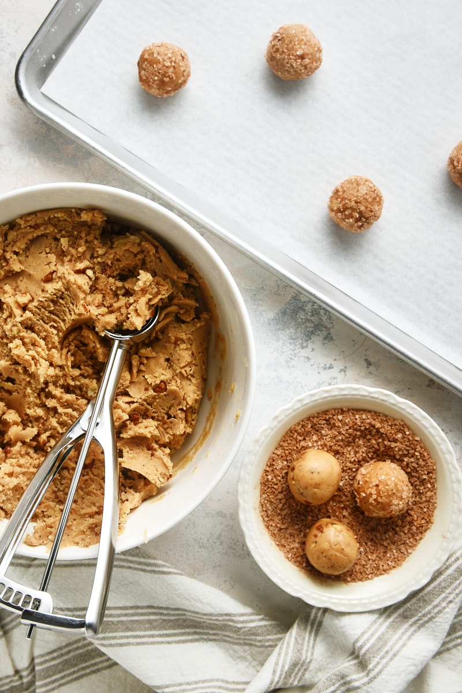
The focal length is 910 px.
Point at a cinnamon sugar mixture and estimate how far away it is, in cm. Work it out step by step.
Pixel: (343, 506)
Edge pixels: (261, 485), (436, 493)
Size in the image = √((436 - 261)² + (493 - 485)²) = 175 px
True size ≈ 9.9 cm
Depth = focal length · true size / size in the image = 910 · 9.9 / 175 = 51.5 cm
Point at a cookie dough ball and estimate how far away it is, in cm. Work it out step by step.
Pixel: (382, 489)
Edge pixels: (358, 470), (407, 508)
Size in the image = √((407 - 358)² + (508 - 470)²) = 62 px
True size ≈ 3.4 cm
Depth = focal length · true size / size in the image = 910 · 3.4 / 62 = 49.9 cm
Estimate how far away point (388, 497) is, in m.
0.498
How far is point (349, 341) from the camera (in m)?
0.528
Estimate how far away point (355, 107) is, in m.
0.532
